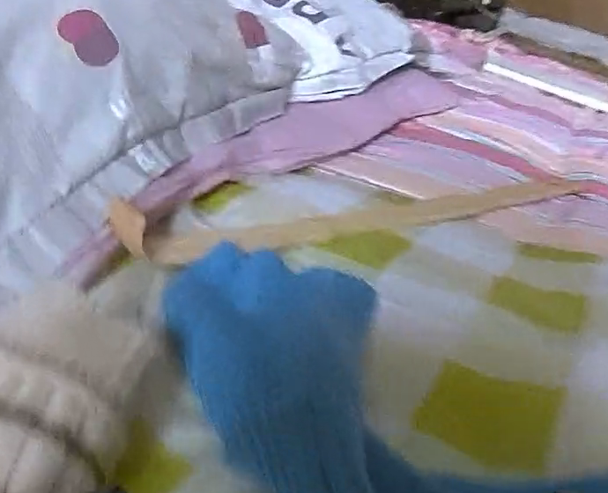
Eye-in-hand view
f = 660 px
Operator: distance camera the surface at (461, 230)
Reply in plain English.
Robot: In camera coordinates, the surface at (461, 230) has a depth of 432 mm.
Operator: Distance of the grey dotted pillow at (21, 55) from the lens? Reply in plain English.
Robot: The scene depth at the grey dotted pillow at (21, 55) is 303 mm.
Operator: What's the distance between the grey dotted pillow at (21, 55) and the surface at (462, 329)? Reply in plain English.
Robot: The direct distance between the grey dotted pillow at (21, 55) and the surface at (462, 329) works out to 258 mm.
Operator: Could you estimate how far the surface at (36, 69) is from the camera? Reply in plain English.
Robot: Looking through the camera, the surface at (36, 69) is about 307 mm away.
